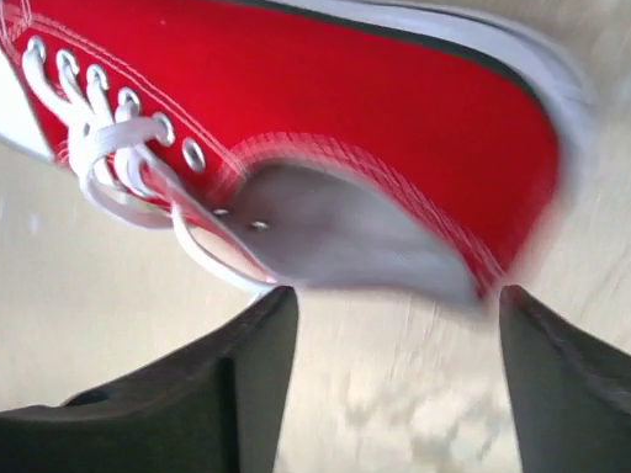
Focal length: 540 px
Which sits further from the lens, pixel (382,416) or pixel (245,405)?
Answer:
Pixel (382,416).
Estimate the distance between the camera and pixel (345,399). (in inches)
Answer:
12.0 inches.
Please tell me the depth of pixel (337,20) as seen from the camera. (in inches)
Answer:
7.4 inches.
Of pixel (61,313) and pixel (381,368), which one is farther from the camera?
Answer:
Pixel (61,313).
Pixel (381,368) and pixel (382,416): distance in inches?
Answer:
1.5 inches.
